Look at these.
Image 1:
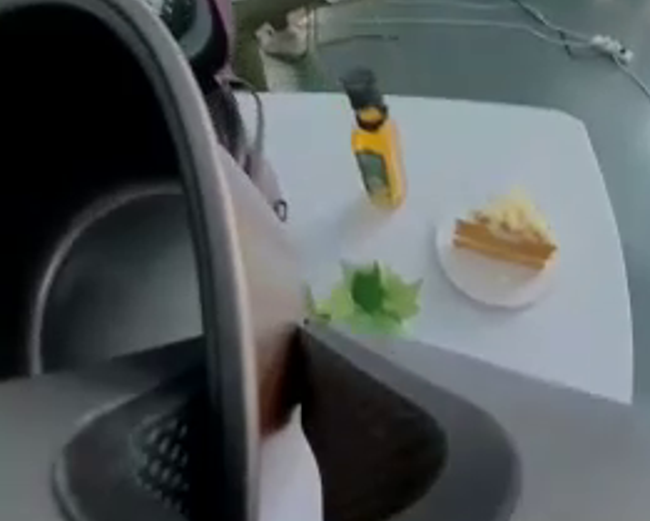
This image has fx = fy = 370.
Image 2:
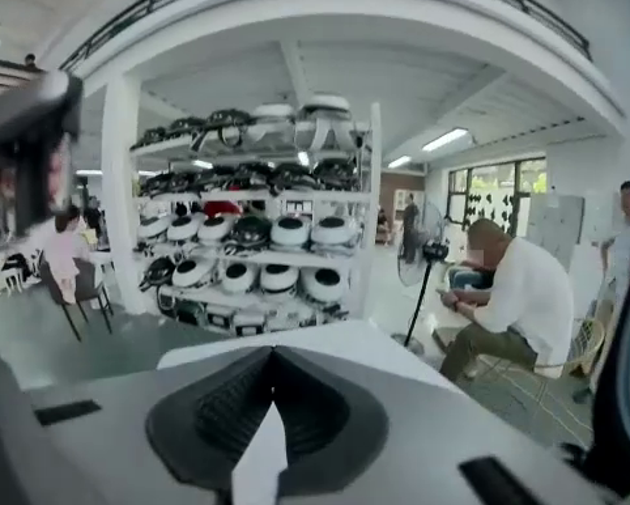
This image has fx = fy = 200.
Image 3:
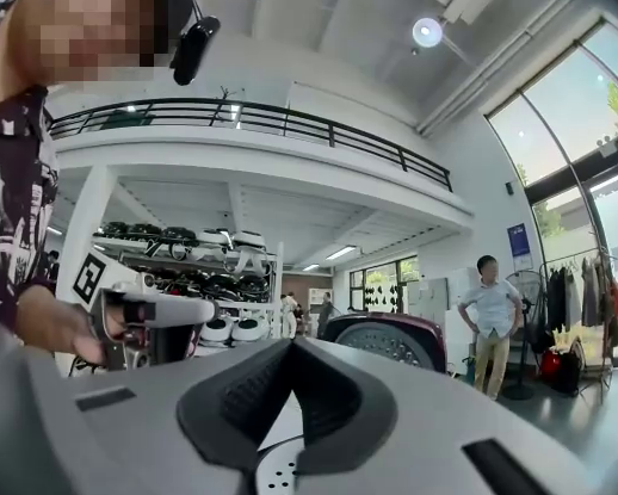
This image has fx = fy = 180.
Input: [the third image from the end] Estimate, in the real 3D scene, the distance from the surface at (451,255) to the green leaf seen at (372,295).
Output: about 126 mm
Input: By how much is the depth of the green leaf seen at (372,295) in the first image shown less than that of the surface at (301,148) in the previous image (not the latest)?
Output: 720 mm
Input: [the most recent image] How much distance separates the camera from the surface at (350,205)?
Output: about 2737 mm
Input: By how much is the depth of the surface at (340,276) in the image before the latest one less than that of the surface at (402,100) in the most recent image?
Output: 1904 mm
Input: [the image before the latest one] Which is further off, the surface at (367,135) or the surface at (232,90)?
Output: the surface at (232,90)
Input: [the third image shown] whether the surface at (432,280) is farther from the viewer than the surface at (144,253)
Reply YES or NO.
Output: YES
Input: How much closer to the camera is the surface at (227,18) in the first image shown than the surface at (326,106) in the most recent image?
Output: 2486 mm
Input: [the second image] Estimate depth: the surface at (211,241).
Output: about 1355 mm
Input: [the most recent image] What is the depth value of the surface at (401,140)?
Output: about 3118 mm
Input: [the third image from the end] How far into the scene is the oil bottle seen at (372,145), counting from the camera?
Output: about 373 mm
